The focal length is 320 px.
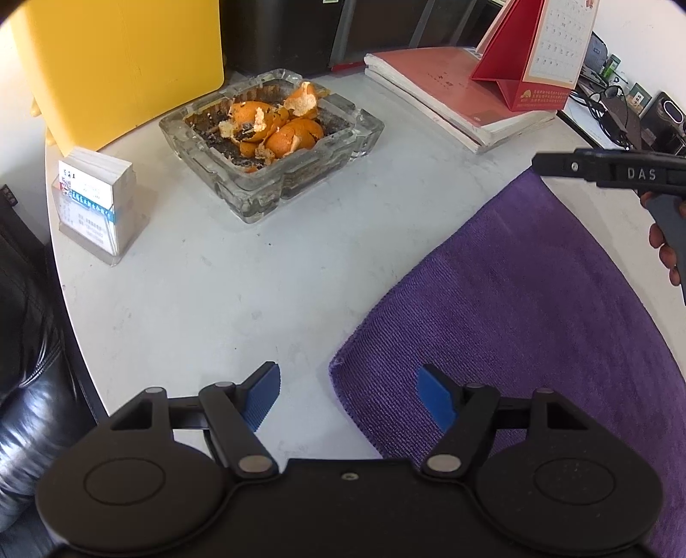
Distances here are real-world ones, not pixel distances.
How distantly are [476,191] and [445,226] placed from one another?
65 millimetres

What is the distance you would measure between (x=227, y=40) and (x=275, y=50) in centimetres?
8.3

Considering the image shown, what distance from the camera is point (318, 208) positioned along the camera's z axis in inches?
9.36

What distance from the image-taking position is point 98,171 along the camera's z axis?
16.2 cm

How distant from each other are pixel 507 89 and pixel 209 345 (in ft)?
1.340

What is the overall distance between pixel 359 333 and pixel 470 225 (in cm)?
13.6

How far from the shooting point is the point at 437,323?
21.2cm

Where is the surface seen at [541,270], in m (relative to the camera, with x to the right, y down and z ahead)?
(0.170, -0.023, 0.249)

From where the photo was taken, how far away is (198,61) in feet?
0.788

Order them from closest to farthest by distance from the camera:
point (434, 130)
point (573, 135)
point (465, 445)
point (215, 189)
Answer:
point (465, 445)
point (215, 189)
point (434, 130)
point (573, 135)

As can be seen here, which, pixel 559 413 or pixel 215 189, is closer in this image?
pixel 559 413

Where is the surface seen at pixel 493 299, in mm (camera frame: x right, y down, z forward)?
(109, 3, 227)

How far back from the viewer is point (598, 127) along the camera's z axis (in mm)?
491

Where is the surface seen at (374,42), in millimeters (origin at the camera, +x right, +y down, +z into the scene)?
(29, -314, 303)

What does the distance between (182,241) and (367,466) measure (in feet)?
0.694

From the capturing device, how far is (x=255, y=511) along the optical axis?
0.046 m

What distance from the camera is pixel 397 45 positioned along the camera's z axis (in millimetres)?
327

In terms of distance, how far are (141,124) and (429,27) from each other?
15.47 inches

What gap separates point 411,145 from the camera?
0.945 feet

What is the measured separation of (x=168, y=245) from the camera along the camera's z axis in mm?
207

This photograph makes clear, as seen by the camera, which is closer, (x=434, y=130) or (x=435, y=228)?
(x=435, y=228)

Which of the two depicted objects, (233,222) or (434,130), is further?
(434,130)

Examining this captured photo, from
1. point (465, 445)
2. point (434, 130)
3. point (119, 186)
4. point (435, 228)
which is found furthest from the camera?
point (434, 130)
